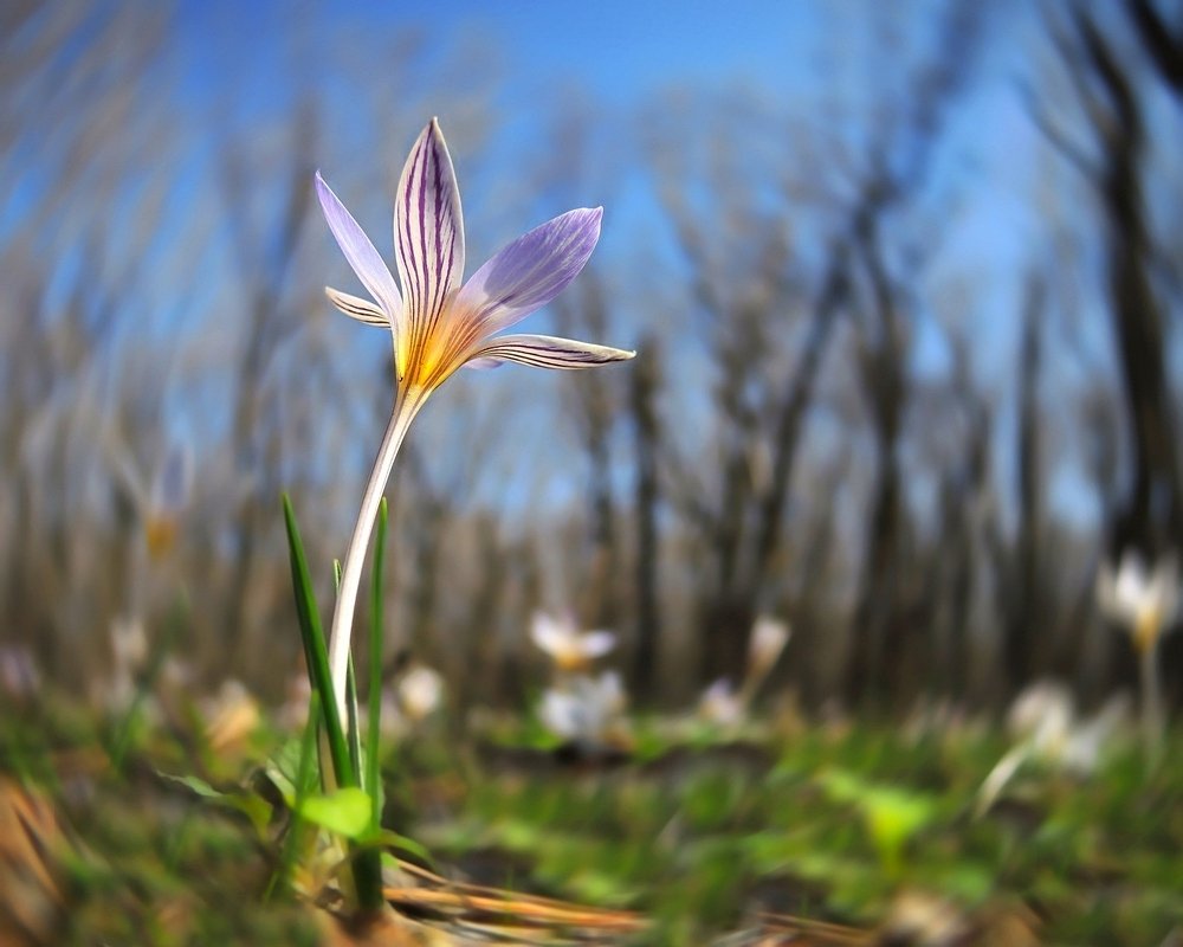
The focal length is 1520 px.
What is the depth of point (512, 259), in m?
0.232
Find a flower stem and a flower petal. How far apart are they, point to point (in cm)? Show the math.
Flower stem: pixel (362, 543), depth ≈ 23.2 cm
Flower petal: pixel (427, 232), depth ≈ 23.9 cm
Gap across the image ≈ 4.9 cm
Depth gap = 23.9 − 23.2 = 0.7 cm
Straight-line distance = √(gap across the image² + depth gap²) = √(4.9² + 0.7²) = 4.9 cm
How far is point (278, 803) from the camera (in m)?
0.232
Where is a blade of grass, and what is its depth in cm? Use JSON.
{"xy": [329, 707], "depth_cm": 22.7}
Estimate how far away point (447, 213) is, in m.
0.235
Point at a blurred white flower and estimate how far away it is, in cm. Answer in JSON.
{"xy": [1052, 736], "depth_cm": 46.5}
